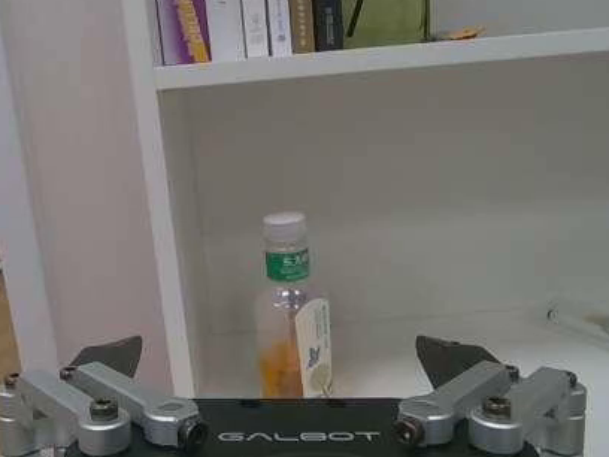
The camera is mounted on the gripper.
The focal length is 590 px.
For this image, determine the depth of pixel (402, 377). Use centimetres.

65 cm

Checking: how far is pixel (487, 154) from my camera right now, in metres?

0.75 m

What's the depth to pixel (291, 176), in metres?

0.73 m

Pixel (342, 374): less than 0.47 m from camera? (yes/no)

No

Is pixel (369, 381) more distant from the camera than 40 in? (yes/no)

No

